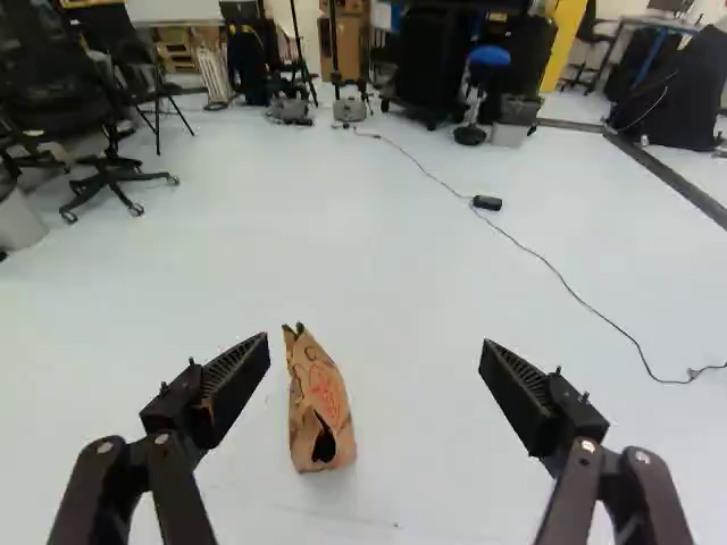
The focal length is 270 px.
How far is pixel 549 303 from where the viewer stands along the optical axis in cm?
127.6

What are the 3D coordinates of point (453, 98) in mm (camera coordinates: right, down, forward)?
(847, -2005, 2877)

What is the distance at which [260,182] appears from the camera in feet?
6.904

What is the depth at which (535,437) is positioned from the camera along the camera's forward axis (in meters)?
0.119

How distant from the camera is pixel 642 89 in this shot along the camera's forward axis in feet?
8.541

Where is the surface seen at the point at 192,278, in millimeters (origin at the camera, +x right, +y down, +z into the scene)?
(-932, -31, 1375)

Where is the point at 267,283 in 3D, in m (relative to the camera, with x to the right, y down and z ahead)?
(-0.538, -0.008, 1.355)

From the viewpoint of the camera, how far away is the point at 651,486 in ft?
0.287

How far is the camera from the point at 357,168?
2.270m

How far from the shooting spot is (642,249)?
1.562 metres

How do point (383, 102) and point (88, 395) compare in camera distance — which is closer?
point (88, 395)

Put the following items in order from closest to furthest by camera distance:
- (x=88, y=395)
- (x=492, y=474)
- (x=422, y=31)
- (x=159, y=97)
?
(x=492, y=474) < (x=88, y=395) < (x=159, y=97) < (x=422, y=31)

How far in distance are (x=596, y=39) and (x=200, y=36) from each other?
671.1 cm

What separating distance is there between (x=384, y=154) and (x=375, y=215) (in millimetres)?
1007

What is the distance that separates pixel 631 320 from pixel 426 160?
73.14 inches

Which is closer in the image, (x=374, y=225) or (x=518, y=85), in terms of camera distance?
(x=374, y=225)

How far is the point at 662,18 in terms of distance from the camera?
338.6 cm

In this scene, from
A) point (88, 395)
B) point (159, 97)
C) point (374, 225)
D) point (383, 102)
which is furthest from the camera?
point (383, 102)

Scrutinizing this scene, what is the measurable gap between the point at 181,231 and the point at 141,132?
7.779 feet

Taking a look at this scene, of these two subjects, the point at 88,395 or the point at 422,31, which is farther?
the point at 422,31

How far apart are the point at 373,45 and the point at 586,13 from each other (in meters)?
3.085

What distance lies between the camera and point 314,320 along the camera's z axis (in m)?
1.197

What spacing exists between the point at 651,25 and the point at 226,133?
562.2 centimetres
